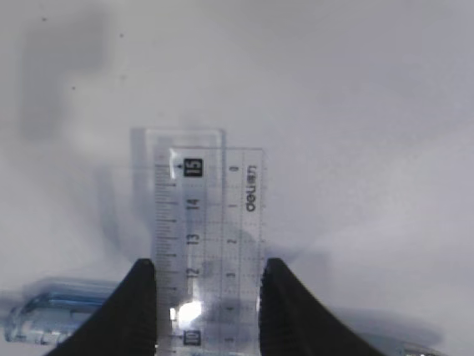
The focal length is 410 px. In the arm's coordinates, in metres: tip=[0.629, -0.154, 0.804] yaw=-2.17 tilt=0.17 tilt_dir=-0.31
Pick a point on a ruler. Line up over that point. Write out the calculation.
Ruler: at (209, 251)
Going straight down, the gripper lands at: (206, 262)
Gap right in the picture ≈ 0.000 m
Gap up in the picture ≈ 0.004 m
Picture right, in the arm's axes = (cos(yaw), sin(yaw)) = (cos(-2.17), sin(-2.17)) = (-0.564, -0.826)
Picture up, in the arm's axes = (-sin(yaw), cos(yaw)) = (0.826, -0.564)
Move = gap right × picture right + gap up × picture up = 0.000 × (-0.564, -0.826) + 0.004 × (0.826, -0.564) = (0.003, -0.002) m
New position = tip + move = (0.629, -0.154) + (0.003, -0.002) = (0.632, -0.156) m
Distance to move = √(0.003² + (-0.002)²) = 0.004 m
Lined up before the move (within 0.02 m)? 0.004 < 0.02, so yes
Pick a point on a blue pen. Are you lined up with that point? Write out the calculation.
Blue pen: at (51, 312)
Going straight down, the gripper lands at: (206, 262)
Gap right in the picture ≈ -0.051 m
Gap up in the picture ≈ -0.021 m
Picture right, in the arm's axes = (cos(yaw), sin(yaw)) = (cos(-2.17), sin(-2.17)) = (-0.564, -0.826)
Picture up, in the arm's axes = (-sin(yaw), cos(yaw)) = (0.826, -0.564)
Move = gap right × picture right + gap up × picture up = -0.051 × (-0.564, -0.826) + (-0.021) × (0.826, -0.564) = (0.011, 0.054) m
New position = tip + move = (0.629, -0.154) + (0.011, 0.054) = (0.640, -0.100) m
Distance to move = √(0.011² + 0.054²) = 0.055 m
Lined up (within 0.02 m)? 0.055 ≥ 0.02, so no
